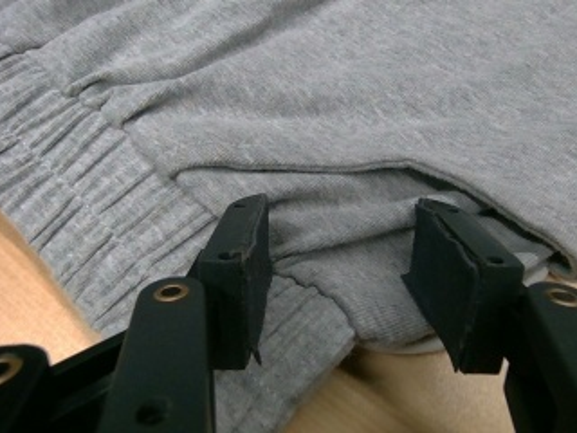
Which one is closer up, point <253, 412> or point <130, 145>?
point <253, 412>
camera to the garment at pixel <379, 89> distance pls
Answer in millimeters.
128
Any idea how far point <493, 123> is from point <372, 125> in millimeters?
38
